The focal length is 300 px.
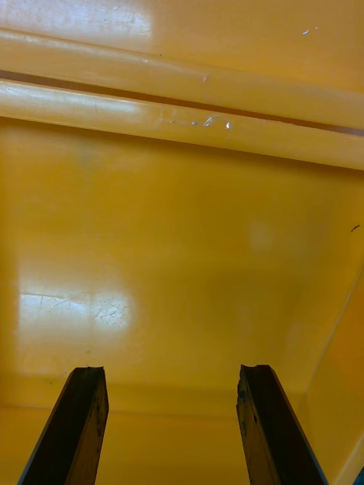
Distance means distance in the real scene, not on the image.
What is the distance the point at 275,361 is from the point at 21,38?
297 millimetres

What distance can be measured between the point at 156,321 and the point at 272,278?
0.10 metres

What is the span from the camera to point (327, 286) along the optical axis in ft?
0.81

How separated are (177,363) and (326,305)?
0.14 metres

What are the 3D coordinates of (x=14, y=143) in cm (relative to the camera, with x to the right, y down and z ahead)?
(-10.4, -5.9, 19.2)

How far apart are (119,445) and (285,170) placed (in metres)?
0.29

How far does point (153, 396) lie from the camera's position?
0.944 ft

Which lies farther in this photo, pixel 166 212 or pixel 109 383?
pixel 109 383

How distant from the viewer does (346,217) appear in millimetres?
222

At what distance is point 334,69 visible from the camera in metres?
0.18

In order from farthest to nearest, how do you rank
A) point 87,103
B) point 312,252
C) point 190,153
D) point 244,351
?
point 244,351 → point 312,252 → point 190,153 → point 87,103

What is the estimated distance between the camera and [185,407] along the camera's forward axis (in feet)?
0.97

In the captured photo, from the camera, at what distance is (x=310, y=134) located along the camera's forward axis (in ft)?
0.45

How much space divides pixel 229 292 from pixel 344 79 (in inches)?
6.62

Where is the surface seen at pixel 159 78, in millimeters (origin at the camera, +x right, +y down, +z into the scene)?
(-6, -66, 125)

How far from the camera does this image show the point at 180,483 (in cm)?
26.9

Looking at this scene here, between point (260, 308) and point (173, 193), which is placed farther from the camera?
point (260, 308)

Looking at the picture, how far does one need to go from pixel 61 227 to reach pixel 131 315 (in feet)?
0.30

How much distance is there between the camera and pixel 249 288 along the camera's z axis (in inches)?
9.58

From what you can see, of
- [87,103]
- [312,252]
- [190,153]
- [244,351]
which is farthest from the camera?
[244,351]

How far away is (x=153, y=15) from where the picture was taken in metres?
0.17

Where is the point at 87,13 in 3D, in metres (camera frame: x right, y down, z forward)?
(-0.050, -0.125, 0.166)
